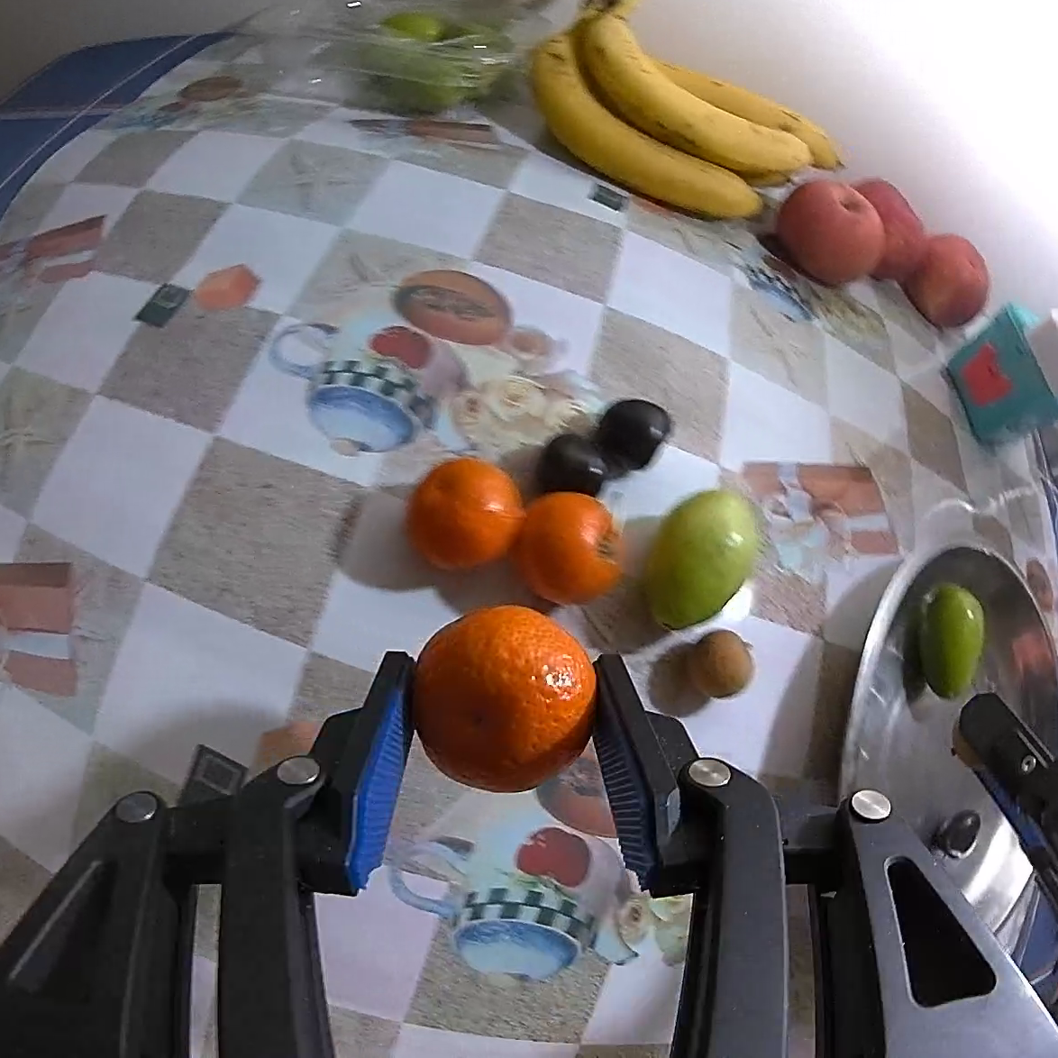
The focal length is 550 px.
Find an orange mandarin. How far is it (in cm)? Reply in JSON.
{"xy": [506, 697], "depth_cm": 9.6}
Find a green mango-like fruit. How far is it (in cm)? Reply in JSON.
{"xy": [701, 559], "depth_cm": 17.2}
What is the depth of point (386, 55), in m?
0.24
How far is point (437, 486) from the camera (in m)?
0.17
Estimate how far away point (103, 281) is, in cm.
20.2
